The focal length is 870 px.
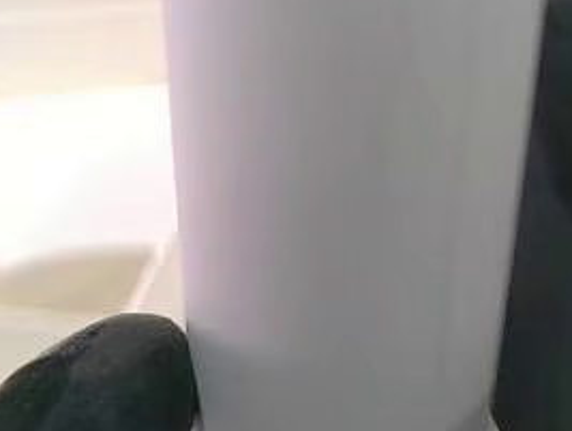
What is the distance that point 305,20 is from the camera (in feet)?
0.25

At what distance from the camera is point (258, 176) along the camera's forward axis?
0.271 ft

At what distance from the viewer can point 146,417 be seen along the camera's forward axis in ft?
0.26

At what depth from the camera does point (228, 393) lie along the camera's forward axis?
93 millimetres

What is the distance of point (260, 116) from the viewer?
0.263ft

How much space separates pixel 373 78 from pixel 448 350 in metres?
0.03

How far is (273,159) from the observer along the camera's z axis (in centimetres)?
8.1

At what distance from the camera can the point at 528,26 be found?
0.08 meters

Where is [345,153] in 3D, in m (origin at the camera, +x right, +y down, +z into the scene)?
(0.006, -0.006, 0.079)

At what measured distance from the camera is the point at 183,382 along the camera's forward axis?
0.09m

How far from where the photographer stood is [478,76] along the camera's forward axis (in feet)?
0.26

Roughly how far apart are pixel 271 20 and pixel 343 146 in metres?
0.01

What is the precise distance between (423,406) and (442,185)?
0.03 metres

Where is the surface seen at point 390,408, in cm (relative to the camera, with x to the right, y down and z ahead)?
(1.1, 2.0, 9.0)

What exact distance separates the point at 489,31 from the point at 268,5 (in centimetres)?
2.0

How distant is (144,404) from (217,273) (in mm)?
15

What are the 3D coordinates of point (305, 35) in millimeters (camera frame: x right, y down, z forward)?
(2, -15, 76)
